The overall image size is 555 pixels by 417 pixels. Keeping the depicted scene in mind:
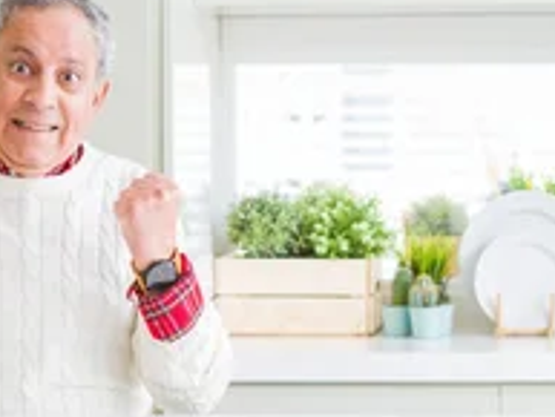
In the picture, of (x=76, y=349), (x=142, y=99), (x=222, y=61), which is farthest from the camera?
(x=222, y=61)

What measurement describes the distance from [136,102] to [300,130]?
28.8 inches

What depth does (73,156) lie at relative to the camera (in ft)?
7.36

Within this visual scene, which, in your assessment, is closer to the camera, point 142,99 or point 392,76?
point 142,99

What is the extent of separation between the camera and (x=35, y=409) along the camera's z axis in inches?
84.9

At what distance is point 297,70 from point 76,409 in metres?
1.60

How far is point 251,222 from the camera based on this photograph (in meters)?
3.34

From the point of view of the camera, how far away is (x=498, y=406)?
302cm

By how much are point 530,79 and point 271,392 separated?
974 millimetres

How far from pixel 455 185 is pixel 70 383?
162cm

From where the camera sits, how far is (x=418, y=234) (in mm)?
3568

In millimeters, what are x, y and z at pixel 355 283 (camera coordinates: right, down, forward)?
(138, 133, 3253)

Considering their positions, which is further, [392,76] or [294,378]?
[392,76]

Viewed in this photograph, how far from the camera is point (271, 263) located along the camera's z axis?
3247 millimetres

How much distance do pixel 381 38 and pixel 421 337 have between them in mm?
684

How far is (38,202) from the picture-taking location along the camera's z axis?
2193 mm

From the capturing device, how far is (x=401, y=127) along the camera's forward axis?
3663 mm

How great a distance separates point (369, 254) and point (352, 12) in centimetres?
55

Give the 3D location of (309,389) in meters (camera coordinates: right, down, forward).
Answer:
(0.05, 0.30, 3.02)

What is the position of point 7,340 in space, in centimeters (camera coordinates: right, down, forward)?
(-31, 15, 216)

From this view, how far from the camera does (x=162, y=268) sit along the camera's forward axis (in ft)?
6.65

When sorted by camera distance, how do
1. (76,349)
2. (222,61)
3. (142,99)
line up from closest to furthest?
(76,349) < (142,99) < (222,61)
